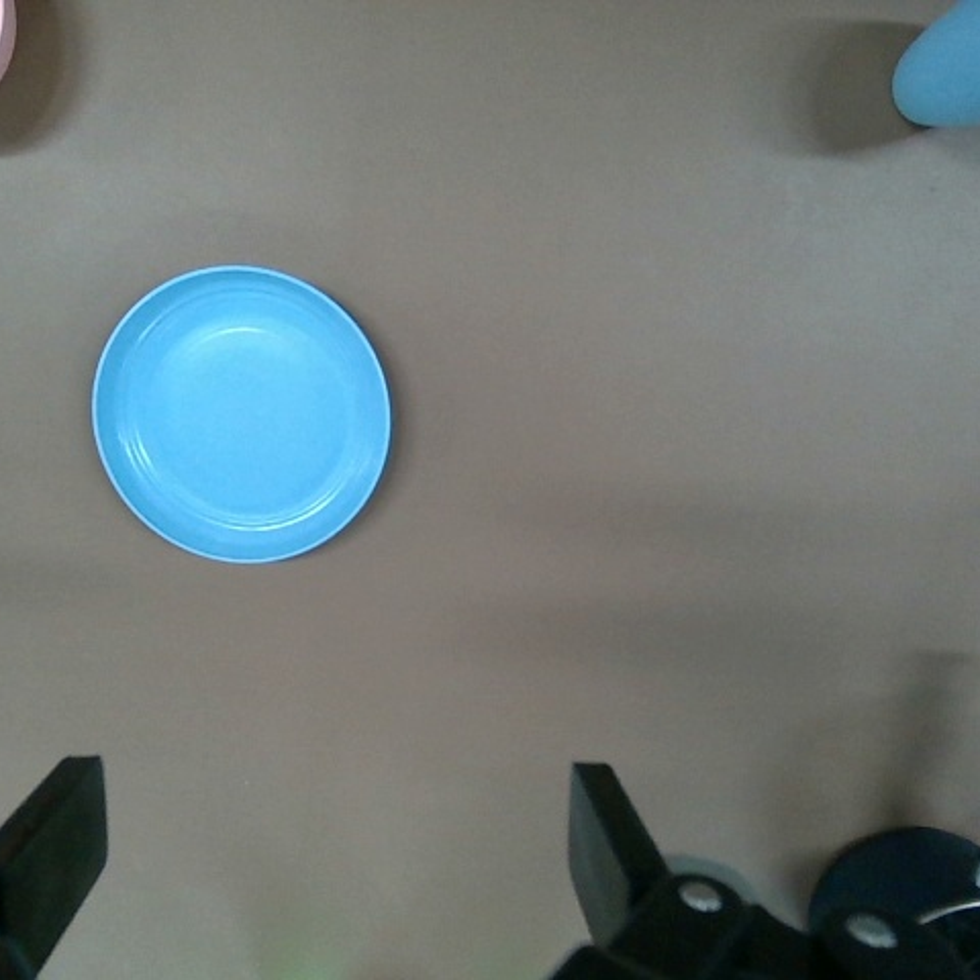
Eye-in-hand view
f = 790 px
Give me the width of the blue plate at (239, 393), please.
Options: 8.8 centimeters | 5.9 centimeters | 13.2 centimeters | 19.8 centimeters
19.8 centimeters
